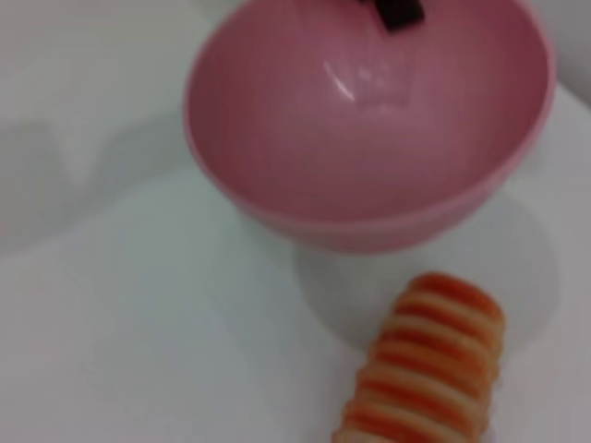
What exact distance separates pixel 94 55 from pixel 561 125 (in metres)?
0.373

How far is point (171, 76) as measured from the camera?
1.488 feet

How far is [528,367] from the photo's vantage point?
298mm

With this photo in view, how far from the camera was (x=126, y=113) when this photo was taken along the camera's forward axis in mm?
424

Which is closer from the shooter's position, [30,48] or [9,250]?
[9,250]

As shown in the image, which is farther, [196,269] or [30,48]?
[30,48]

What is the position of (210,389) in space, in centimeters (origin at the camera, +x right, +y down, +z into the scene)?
(-4.8, 8.7, 29.1)

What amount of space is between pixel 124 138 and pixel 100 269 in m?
0.113

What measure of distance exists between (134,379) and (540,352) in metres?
0.216

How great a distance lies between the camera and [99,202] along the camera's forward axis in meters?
0.369

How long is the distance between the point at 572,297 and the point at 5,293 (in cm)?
32.6

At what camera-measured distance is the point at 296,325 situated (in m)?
0.314

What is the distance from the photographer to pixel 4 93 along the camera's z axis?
435 mm

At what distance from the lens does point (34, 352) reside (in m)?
0.304

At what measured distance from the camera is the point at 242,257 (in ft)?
1.126

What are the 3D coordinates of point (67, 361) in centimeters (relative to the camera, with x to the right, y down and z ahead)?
(-12.5, 7.4, 30.1)

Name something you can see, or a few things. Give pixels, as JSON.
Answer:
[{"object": "bread", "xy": [429, 370]}, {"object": "bowl", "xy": [369, 121]}]
